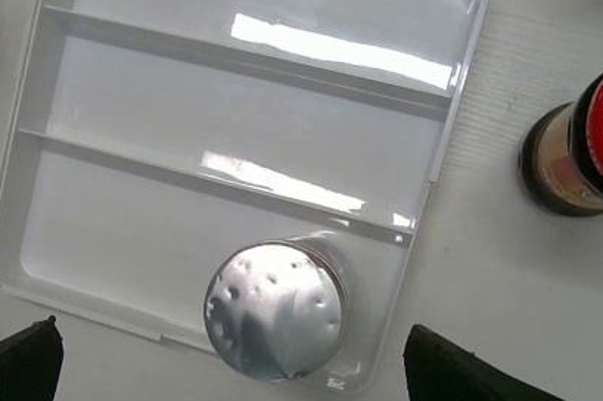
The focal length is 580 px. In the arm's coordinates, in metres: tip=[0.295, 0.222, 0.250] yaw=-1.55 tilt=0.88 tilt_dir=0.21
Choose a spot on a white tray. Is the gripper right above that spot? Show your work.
White tray: pixel (244, 78)
Where the gripper would land: (285, 307)
Error right in the picture ≈ -0.054 m
Error up in the picture ≈ 0.136 m
Picture right, in the arm's axes = (cos(yaw), sin(yaw)) = (cos(-1.55), sin(-1.55)) = (0.021, -1.000)
Picture up, in the arm's axes = (-sin(yaw), cos(yaw)) = (1.000, 0.021)
Move = error right · picture right + error up · picture up = -0.054 · (0.021, -1.000) + 0.136 · (1.000, 0.021) = (0.135, 0.057) m
Goal = tip + move = (0.295, 0.222) + (0.135, 0.057) = (0.430, 0.279) m
Distance to move = √(0.135² + 0.057²) = 0.147 m
Lined up (within 0.02 m)? 0.147 ≥ 0.02, so no
